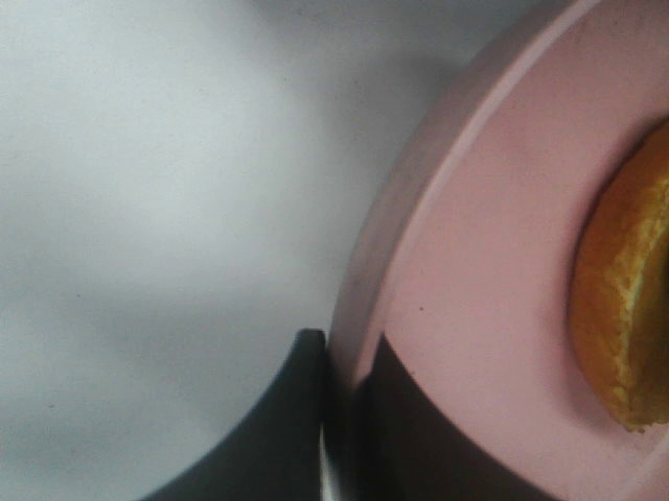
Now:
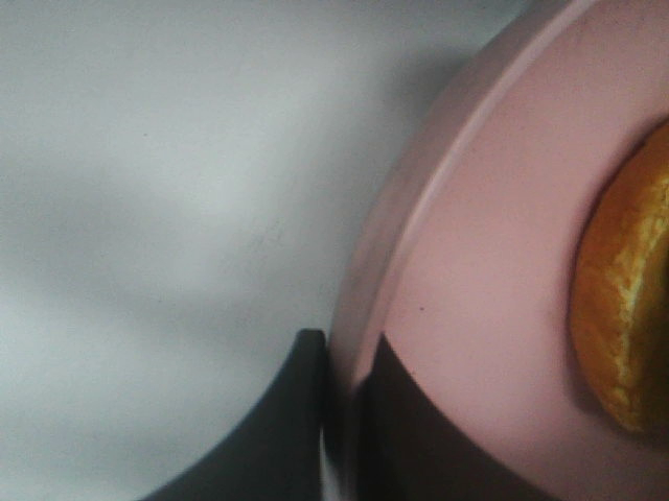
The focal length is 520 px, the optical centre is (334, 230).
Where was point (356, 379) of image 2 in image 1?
on the gripper
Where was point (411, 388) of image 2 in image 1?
on the gripper
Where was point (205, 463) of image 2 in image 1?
on the gripper
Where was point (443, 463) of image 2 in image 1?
on the gripper
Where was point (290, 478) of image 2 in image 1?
on the gripper
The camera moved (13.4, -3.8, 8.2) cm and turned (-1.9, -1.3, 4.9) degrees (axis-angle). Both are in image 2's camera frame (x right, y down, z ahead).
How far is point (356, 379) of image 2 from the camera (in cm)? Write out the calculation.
Same point in image 1: it moves with the camera, so can't triangulate
Depth: about 9.4 cm
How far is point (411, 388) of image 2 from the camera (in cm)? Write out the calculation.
Same point in image 1: it moves with the camera, so can't triangulate
Depth: about 9.0 cm
